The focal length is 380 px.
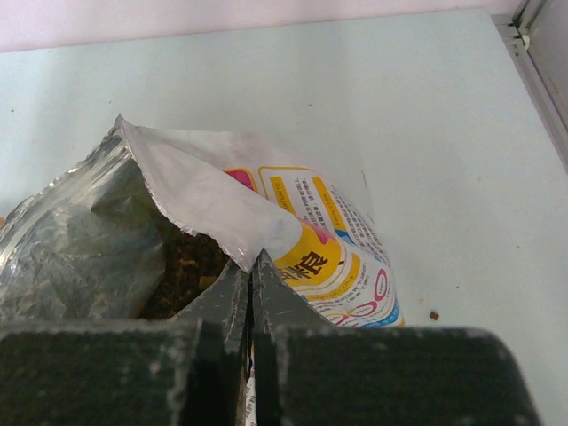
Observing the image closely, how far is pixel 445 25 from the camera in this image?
638 mm

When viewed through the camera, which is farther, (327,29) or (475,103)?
(327,29)

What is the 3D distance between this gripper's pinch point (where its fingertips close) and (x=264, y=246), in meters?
0.007

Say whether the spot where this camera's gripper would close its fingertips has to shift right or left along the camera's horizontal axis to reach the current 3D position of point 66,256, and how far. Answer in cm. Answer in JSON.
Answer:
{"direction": "left", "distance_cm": 13.0}

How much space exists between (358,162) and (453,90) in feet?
0.63

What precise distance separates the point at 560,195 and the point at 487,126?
4.89 inches

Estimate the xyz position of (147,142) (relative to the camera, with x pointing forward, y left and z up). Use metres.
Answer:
(0.189, 0.069, 0.036)

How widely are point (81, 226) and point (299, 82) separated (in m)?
0.44

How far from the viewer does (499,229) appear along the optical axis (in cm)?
46.5

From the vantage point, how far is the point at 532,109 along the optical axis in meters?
0.55

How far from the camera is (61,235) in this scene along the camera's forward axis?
0.744 ft

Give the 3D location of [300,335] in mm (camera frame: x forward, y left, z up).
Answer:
(36, -1, -11)

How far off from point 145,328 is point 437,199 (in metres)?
0.49

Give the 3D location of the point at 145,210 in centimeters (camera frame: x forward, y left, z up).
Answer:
(26.1, 9.8, 0.2)

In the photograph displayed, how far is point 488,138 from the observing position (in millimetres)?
527

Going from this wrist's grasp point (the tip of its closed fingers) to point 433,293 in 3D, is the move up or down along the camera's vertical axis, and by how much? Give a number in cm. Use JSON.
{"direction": "down", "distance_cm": 7.0}

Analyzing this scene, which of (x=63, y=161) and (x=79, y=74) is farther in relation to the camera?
(x=79, y=74)

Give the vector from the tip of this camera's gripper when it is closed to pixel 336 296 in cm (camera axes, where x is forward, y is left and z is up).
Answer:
(3.7, -3.8, -2.2)

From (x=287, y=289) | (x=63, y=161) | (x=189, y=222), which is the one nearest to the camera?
(x=287, y=289)

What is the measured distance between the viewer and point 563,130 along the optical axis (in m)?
0.55

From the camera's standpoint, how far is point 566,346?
1.321 feet

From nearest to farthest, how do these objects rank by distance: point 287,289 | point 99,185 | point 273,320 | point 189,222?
1. point 273,320
2. point 287,289
3. point 189,222
4. point 99,185

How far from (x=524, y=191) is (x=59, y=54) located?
0.75 metres

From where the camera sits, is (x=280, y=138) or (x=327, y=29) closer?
(x=280, y=138)

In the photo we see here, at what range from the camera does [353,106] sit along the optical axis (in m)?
0.56

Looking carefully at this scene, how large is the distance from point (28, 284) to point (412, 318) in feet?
1.17

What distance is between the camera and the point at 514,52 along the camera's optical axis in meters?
0.62
